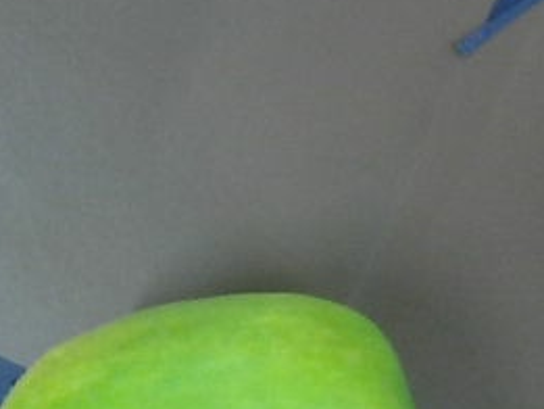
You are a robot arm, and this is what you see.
- How far away does pixel [317, 145] sit from the point where this was shot? Report lengths in cm. Roughly is fine. Say it as you would aloud.
- Twenty centimetres.
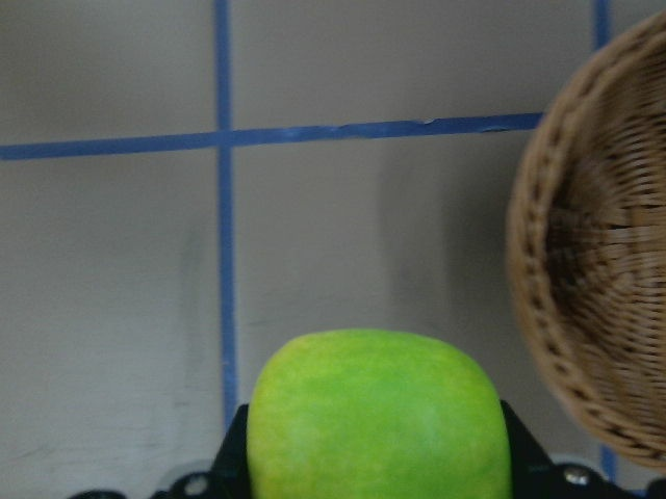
- How far away does pixel [270, 52] sit from the point where this was shot? Report lengths in cm. Roughly is fine. Say it as you would aloud.
- Thirty centimetres.
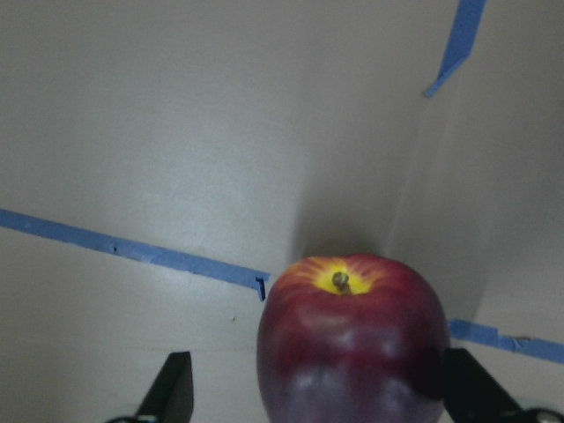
- How far away does pixel [101, 253] sit from the point where this was shot? Report lengths in cm. Roughly is fine. Say it as you would aloud.
- Twenty-one centimetres.
